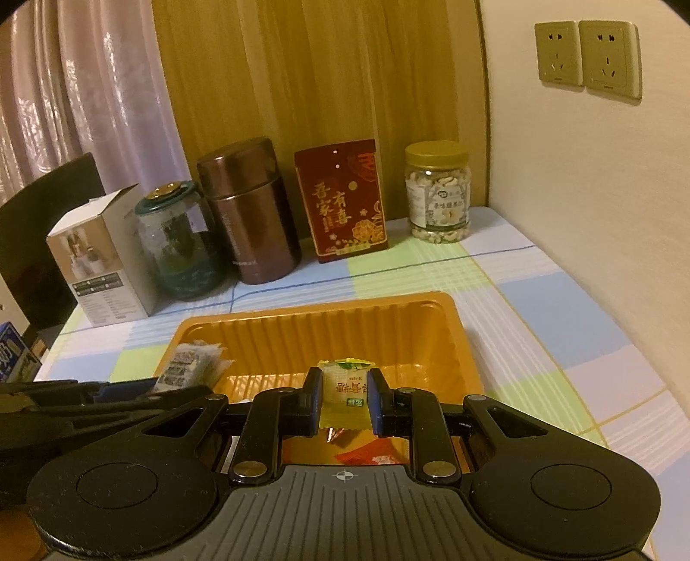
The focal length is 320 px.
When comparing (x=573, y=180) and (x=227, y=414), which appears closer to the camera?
(x=227, y=414)

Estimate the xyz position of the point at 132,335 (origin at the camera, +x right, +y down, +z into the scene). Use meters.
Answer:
(-0.313, 0.054, 0.403)

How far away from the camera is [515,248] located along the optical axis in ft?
1.39

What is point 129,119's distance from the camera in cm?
96.6

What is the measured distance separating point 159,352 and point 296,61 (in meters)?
0.44

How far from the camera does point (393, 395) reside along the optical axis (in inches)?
3.90

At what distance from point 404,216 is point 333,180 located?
187 millimetres

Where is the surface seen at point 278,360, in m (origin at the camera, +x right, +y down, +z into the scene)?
(-0.065, 0.060, 0.310)

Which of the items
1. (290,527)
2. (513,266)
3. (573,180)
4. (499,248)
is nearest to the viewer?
(290,527)

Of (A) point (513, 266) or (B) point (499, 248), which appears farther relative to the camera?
(B) point (499, 248)

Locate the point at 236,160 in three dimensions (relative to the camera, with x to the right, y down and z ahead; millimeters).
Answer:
(-135, -172, 362)

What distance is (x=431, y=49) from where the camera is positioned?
0.37 m

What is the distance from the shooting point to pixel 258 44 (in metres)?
0.34

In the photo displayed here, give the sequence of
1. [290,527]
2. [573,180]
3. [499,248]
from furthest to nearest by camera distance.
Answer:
1. [499,248]
2. [573,180]
3. [290,527]

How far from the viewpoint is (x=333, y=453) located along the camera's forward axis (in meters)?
0.24

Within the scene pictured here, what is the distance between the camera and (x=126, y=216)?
38.7 cm

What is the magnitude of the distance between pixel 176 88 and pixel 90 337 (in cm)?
41.7

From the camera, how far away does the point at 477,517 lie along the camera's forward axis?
43mm

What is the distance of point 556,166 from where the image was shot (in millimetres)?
335

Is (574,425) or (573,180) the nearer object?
(574,425)

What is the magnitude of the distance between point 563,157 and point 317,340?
37.7 cm

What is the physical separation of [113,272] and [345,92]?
426 millimetres

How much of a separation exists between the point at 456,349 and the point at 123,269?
0.43 metres
